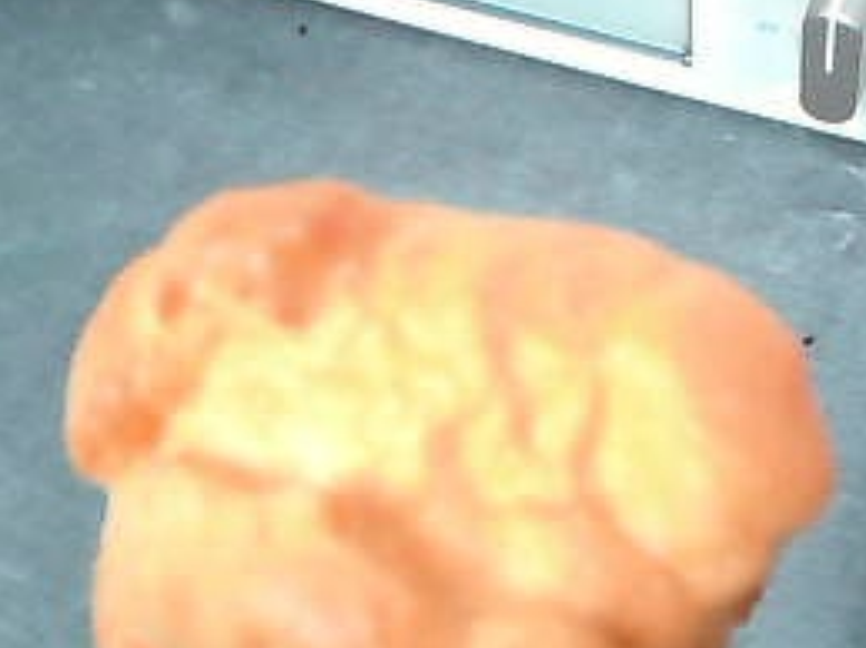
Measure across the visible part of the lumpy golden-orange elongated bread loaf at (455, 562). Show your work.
True size ≈ 4.3 cm
Opposite edges: (78, 462), (727, 634)
Size in pixels = √((727 − 78)² + (634 − 462)²) = 671 px
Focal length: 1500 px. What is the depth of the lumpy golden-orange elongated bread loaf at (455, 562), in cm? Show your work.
Depth = focal length × true size ÷ size in pixels = 1500 × 4.3 ÷ 671 = 9.6 cm
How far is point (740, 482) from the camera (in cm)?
9.1
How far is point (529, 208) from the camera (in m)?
0.35
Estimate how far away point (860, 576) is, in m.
0.30
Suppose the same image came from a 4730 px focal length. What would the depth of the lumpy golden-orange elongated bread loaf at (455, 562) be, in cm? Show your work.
Depth = focal length × true size ÷ size in pixels = 4730 × 4.3 ÷ 671 = 30.3 cm
